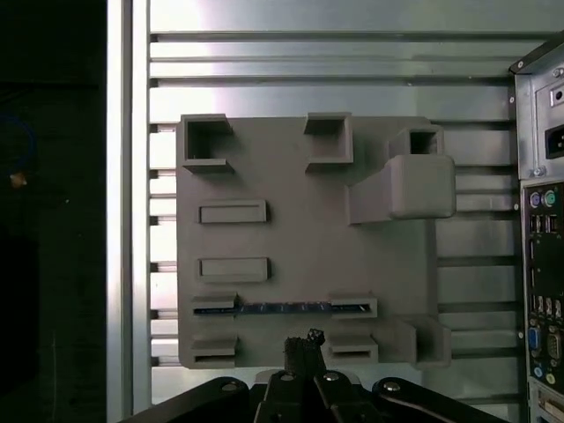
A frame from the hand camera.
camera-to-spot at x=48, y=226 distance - 111.3 cm
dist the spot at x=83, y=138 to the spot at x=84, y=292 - 49.2 cm
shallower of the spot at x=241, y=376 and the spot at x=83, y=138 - the spot at x=241, y=376
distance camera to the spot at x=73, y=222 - 111.2 cm
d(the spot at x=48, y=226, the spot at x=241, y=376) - 109.2 cm
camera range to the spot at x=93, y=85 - 112.3 cm
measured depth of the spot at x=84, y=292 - 110.1 cm
